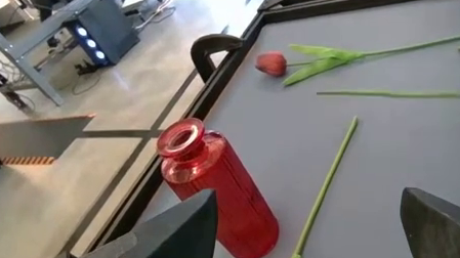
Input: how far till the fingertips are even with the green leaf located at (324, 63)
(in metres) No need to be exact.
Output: About 0.37 m
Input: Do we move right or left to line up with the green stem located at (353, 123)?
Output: Right
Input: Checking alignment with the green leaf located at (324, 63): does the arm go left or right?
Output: Right
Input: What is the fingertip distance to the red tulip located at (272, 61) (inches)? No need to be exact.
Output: About 15 in
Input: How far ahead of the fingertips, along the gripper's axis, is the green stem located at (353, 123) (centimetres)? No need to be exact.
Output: About 25 cm
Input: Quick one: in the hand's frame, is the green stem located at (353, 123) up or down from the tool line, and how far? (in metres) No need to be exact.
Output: 0.04 m down
